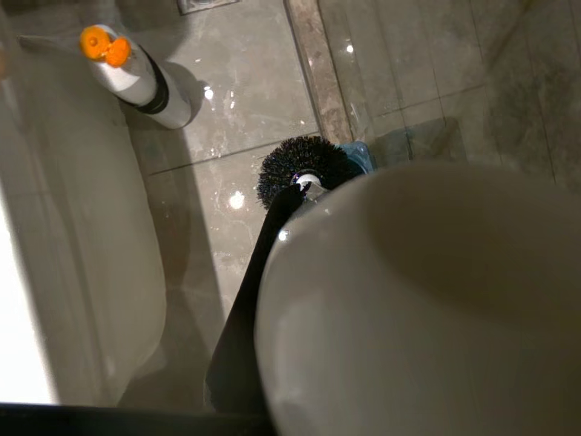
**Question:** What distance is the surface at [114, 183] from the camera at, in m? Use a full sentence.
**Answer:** Seen from the camera, the surface at [114, 183] lies at a depth of 0.549m.

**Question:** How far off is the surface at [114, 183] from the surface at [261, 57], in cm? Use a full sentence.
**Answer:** In the real scene, the surface at [261, 57] and the surface at [114, 183] are separated by 30.7cm, point to point.

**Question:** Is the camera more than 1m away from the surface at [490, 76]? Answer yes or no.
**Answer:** no

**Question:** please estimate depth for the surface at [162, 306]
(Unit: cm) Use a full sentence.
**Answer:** The z-distance from the camera to the surface at [162, 306] is 64.8cm.

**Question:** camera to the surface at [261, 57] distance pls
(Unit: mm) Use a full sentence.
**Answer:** The surface at [261, 57] is at a depth of 642mm.

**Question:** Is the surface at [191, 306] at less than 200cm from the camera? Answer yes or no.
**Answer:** yes

